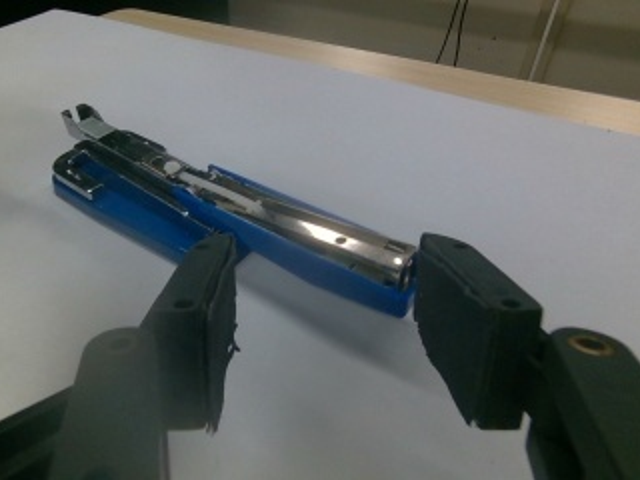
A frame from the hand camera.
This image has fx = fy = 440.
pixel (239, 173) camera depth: 25.5 cm
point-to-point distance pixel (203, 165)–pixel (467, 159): 15.7 cm
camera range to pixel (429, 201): 23.4 cm
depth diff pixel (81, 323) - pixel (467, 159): -8.6 cm
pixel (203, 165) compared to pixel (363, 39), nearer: pixel (203, 165)
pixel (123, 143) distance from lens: 22.2 cm
